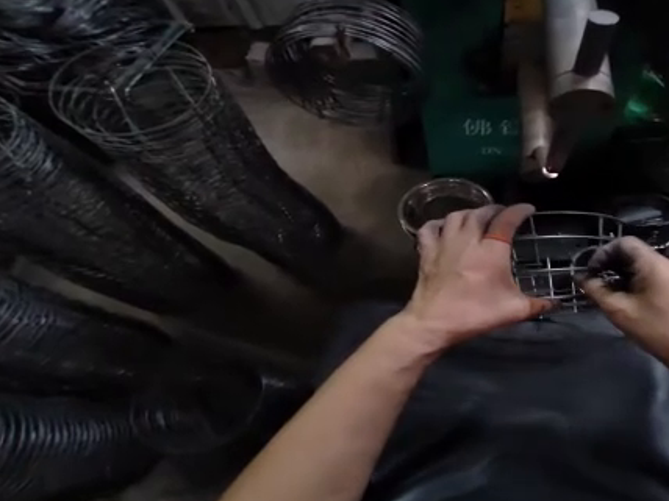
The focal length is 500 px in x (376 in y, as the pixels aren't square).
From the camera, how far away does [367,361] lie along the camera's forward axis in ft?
1.140

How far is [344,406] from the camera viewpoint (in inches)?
13.24

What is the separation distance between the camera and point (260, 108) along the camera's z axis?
1.472 meters

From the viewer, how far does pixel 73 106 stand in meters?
0.701

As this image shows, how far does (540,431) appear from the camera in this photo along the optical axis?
0.439 metres

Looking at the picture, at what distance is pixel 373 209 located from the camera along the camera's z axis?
116.7 cm

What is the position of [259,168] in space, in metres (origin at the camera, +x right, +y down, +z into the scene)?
(-0.114, -0.173, 0.815)

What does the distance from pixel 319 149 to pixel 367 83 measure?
2.488 feet

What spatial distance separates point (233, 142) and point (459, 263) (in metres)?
0.510

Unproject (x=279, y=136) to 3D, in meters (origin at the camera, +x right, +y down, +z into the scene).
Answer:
(-0.148, -0.418, 1.399)

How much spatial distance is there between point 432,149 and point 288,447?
0.746m

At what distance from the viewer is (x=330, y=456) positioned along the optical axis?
0.329m

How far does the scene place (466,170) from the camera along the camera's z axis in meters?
0.963

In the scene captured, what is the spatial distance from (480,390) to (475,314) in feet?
0.664

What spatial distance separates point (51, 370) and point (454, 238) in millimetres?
775

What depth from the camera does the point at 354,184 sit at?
124.0cm

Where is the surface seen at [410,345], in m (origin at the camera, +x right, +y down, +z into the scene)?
(0.051, 0.082, 0.336)
